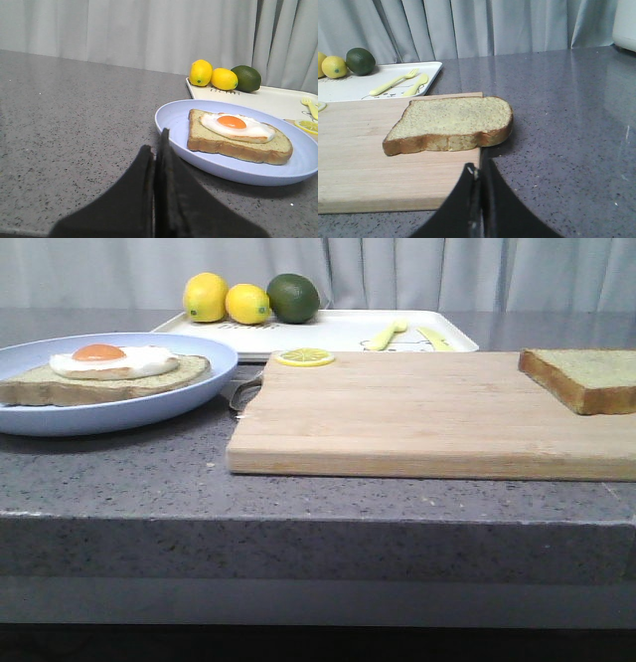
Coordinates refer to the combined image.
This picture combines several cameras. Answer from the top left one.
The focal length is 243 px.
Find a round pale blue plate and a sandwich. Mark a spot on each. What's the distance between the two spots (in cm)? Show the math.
Round pale blue plate: at (174, 118), depth ~ 39.3 cm
Sandwich: at (238, 134), depth ~ 32.0 cm
Gap in the image plane ~ 8.2 cm
Depth gap = 39.3 - 32.0 = 7.3 cm
Distance = sqrt(gap in the image plane**2 + depth gap**2) = sqrt(8.2**2 + 7.3**2) = 11.0 cm
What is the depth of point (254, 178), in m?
0.25
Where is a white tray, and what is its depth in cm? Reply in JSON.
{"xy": [268, 96], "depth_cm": 65.9}
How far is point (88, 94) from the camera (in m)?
0.49
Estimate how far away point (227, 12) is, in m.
0.72
